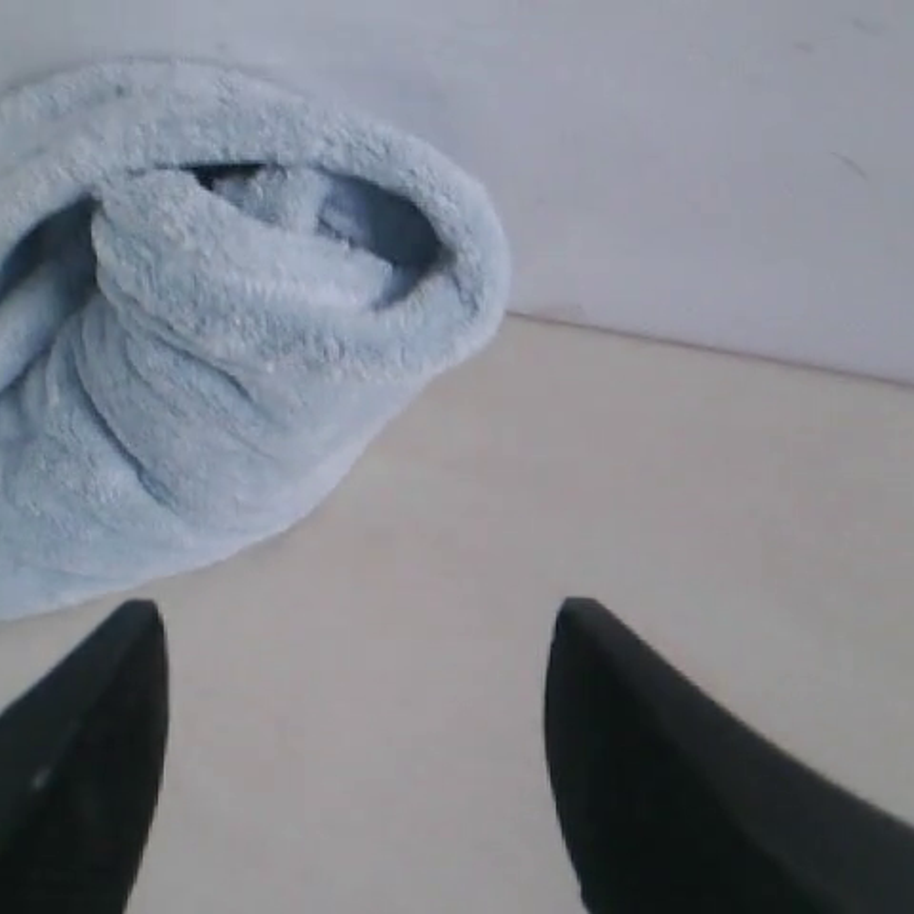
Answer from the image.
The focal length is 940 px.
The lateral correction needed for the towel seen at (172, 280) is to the left.
